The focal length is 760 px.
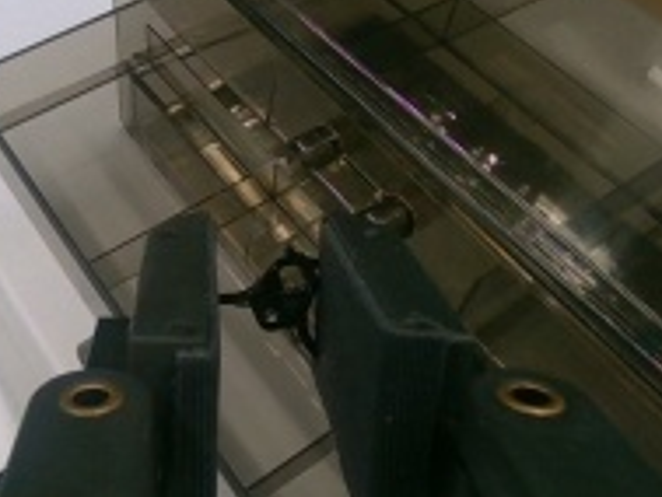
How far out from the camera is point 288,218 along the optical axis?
21.9cm

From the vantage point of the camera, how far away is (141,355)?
7.3cm

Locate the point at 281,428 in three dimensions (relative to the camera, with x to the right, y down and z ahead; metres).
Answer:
(-0.016, 0.055, 0.234)

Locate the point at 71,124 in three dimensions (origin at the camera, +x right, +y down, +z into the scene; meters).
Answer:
(-0.103, -0.050, 0.289)

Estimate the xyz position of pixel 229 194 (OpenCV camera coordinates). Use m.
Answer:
(-0.033, -0.018, 0.243)

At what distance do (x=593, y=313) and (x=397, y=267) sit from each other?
0.238 feet

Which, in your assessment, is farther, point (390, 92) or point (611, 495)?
point (390, 92)

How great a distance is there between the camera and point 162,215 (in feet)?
0.89

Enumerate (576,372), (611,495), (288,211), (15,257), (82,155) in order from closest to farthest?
(611,495)
(576,372)
(288,211)
(15,257)
(82,155)

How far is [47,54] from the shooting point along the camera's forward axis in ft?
0.74

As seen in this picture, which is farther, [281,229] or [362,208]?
[281,229]

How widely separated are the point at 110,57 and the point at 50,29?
0.09 metres

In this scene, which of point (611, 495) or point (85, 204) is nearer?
point (611, 495)

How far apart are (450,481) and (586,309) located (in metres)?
0.08

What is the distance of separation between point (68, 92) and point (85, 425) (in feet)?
0.67

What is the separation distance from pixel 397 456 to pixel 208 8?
6.07 inches

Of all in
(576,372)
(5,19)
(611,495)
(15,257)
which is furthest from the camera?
(5,19)

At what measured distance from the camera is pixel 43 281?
0.25 m

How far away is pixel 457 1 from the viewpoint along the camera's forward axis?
0.23 m

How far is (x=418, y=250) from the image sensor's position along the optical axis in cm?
18.1

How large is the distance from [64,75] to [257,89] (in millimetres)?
75

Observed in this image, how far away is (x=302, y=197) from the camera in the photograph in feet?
0.66

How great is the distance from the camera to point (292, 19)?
7.25 inches
